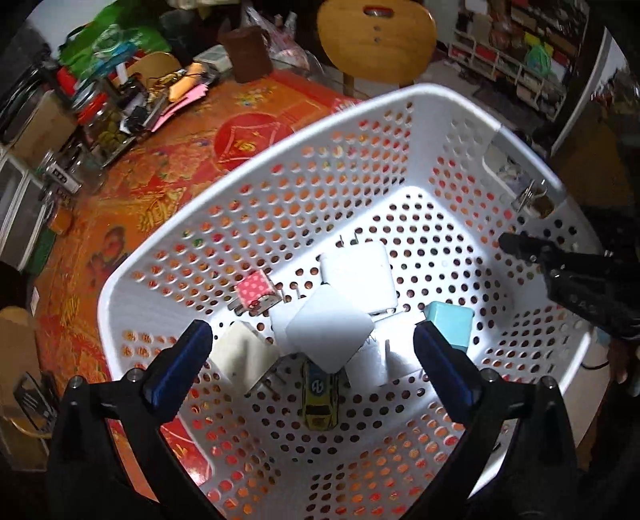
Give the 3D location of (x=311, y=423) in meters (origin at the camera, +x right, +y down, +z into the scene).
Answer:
(-0.001, 0.146, 0.177)

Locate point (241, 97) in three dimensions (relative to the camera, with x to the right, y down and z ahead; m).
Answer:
(-0.145, -0.321, 0.416)

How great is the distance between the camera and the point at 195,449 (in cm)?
19.9

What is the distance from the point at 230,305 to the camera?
231 millimetres

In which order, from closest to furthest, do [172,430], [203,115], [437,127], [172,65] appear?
[437,127], [172,430], [203,115], [172,65]

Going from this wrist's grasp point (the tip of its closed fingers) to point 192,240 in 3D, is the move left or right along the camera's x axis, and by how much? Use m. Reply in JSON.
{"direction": "left", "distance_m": 0.084}

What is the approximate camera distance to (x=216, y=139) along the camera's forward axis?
0.372 meters

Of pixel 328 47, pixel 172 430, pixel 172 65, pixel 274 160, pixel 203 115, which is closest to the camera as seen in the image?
pixel 274 160

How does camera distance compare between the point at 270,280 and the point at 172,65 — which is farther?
the point at 172,65

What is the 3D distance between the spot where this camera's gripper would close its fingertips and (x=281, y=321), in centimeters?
9.1

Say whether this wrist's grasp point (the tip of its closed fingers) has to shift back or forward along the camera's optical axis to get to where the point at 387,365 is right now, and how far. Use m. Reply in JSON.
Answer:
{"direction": "forward", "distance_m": 0.028}

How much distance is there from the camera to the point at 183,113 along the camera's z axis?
0.437 m

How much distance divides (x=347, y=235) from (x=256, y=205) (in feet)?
0.363

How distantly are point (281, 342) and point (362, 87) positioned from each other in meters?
1.797

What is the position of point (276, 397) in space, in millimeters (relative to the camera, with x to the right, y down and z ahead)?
(-35, 140, 210)

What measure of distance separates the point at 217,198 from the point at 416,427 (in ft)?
0.791

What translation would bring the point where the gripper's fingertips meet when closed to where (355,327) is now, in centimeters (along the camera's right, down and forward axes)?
(3.0, 1.6, 3.2)

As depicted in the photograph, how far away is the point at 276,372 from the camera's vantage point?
0.214 metres

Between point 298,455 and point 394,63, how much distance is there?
3.554ft

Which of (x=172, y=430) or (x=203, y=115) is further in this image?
(x=203, y=115)

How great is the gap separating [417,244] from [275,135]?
26.6cm

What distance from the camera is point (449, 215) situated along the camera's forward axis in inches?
9.72

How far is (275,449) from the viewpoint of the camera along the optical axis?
0.182 meters

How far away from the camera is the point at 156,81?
18.13 inches

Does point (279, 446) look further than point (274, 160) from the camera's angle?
Yes

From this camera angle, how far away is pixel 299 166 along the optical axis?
171 millimetres

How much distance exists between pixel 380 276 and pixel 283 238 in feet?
0.300
